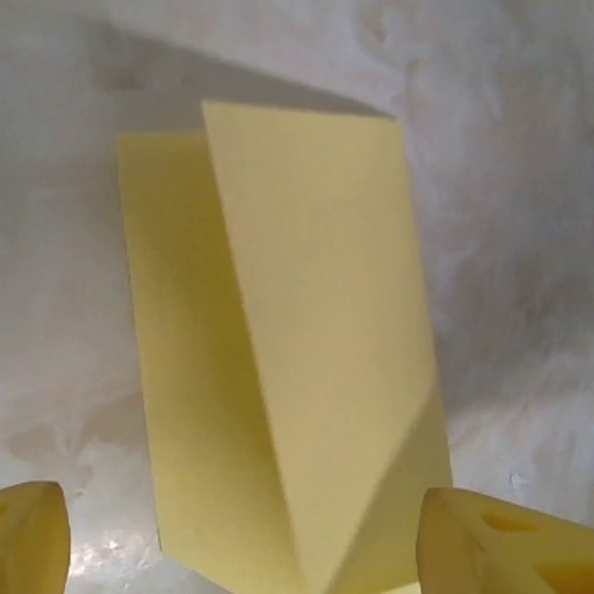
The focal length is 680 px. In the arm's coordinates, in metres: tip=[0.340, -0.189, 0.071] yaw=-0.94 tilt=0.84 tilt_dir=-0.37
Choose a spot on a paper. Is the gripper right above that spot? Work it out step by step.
Paper: pixel (289, 357)
Where the gripper would land: (50, 434)
Offset right in the picture ≈ 0.031 m
Offset up in the picture ≈ 0.017 m
Picture right, in the arm's axes = (cos(yaw), sin(yaw)) = (cos(-0.94), sin(-0.94)) = (0.590, -0.808)
Picture up, in the arm's axes = (-sin(yaw), cos(yaw)) = (0.808, 0.590)
Move = offset right × picture right + offset up × picture up = 0.031 × (0.590, -0.808) + 0.017 × (0.808, 0.590) = (0.032, -0.015) m
Target = tip + move = (0.340, -0.189) + (0.032, -0.015) = (0.372, -0.204) m
Length of the move = √(0.032² + (-0.015)²) = 0.035 m
Lined up (within 0.02 m)? 0.035 ≥ 0.02, so no
